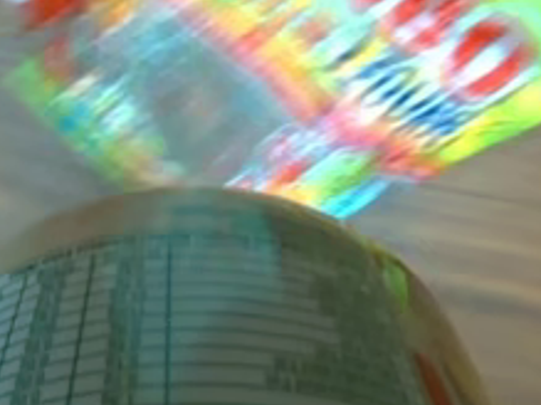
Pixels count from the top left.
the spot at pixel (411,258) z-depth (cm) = 32.0
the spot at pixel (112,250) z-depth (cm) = 9.2
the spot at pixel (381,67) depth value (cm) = 22.6
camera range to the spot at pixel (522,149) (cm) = 26.1
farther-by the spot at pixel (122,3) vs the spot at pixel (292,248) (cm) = 15.5
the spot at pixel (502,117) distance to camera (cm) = 23.0
